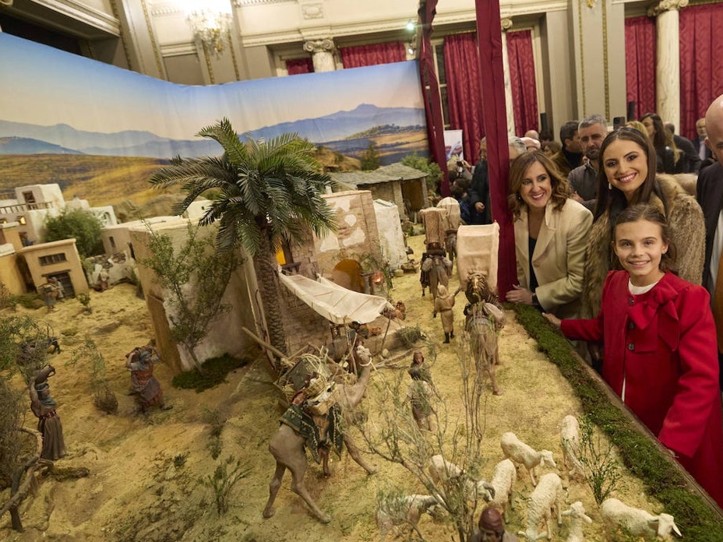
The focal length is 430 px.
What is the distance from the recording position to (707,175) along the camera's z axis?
3.23 metres

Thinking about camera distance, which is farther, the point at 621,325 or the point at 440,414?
the point at 440,414

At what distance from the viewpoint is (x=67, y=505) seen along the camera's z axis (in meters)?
4.75

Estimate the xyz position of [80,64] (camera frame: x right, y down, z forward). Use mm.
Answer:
(-6547, -4870, 10496)

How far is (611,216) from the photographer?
374 cm

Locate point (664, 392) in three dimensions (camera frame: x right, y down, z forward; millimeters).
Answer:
(2375, 954, 3165)

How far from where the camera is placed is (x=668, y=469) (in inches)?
110

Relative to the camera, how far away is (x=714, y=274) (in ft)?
10.1

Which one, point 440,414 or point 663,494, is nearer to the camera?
point 663,494

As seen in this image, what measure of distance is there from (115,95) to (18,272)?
17.0 feet

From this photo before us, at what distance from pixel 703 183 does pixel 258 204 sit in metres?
4.64

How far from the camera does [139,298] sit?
10.3 m

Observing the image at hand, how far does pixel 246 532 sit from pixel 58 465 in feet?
9.65

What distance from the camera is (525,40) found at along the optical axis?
1520cm

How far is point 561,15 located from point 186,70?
1328 centimetres

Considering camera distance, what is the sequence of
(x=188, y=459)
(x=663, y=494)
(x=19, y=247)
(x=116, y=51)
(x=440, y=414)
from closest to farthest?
(x=663, y=494)
(x=440, y=414)
(x=188, y=459)
(x=19, y=247)
(x=116, y=51)

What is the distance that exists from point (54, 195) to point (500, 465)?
421 inches

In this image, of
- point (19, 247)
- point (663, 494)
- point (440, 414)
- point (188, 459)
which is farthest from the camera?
point (19, 247)

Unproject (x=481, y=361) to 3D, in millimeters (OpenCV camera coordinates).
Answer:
(904, 678, 3132)

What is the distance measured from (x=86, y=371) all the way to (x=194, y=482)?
3.93 m

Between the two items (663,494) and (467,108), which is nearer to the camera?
(663,494)

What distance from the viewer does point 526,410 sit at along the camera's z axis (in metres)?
4.05

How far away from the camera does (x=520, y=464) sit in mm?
3373
